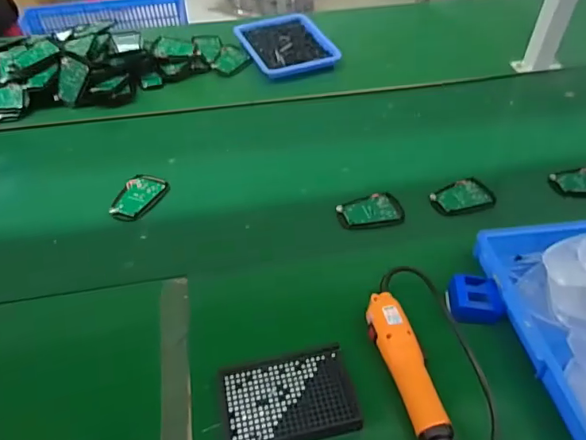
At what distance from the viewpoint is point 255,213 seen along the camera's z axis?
2.434 ft

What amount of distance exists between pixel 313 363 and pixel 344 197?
0.320 m

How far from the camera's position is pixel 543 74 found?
0.997 meters

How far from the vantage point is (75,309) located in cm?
56.7

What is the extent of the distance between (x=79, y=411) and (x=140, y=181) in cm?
35.6

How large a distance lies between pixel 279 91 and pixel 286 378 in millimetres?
684

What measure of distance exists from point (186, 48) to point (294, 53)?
227 mm

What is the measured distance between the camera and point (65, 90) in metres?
0.914

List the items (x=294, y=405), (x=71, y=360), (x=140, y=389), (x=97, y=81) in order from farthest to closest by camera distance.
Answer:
1. (x=97, y=81)
2. (x=140, y=389)
3. (x=71, y=360)
4. (x=294, y=405)

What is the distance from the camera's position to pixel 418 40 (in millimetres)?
1824

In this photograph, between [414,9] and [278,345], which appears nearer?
[278,345]

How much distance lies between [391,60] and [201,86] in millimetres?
1130

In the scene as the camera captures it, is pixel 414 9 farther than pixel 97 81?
Yes

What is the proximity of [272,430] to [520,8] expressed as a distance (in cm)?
163.4

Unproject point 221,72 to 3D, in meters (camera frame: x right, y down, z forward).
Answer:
(-0.152, -0.311, 1.006)

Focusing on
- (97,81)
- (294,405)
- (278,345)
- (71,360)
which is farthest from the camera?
(97,81)

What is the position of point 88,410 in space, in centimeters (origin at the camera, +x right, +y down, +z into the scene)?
(-24.4, 22.6, 56.8)

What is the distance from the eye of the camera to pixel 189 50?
39.50 inches

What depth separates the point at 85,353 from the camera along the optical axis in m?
0.573

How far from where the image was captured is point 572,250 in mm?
584

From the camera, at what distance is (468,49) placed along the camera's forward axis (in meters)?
1.738

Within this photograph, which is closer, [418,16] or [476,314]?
[476,314]

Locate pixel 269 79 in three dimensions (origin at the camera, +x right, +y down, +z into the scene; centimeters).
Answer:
(-5.1, -30.0, 101.5)
